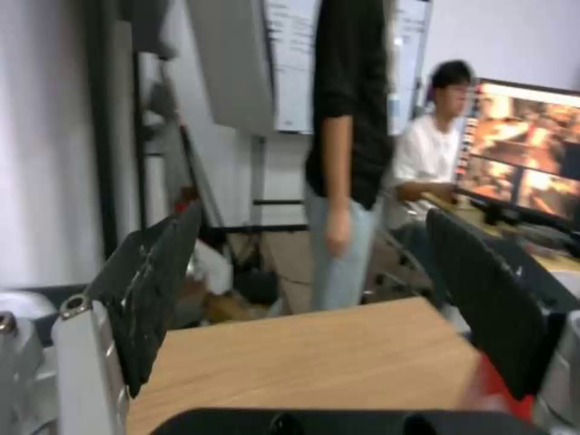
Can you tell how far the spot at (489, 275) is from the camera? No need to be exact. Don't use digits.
Nine centimetres
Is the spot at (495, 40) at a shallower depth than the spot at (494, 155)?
Nope
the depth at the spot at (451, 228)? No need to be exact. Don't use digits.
Eleven centimetres
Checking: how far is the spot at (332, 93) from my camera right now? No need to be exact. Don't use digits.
Ninety-two centimetres
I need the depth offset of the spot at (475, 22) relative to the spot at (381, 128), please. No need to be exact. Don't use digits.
One hundred eighty-seven centimetres
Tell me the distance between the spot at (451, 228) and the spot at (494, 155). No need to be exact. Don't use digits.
One hundred sixty centimetres
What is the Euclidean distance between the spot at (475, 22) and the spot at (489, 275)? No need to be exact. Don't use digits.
Three hundred sixty-two centimetres
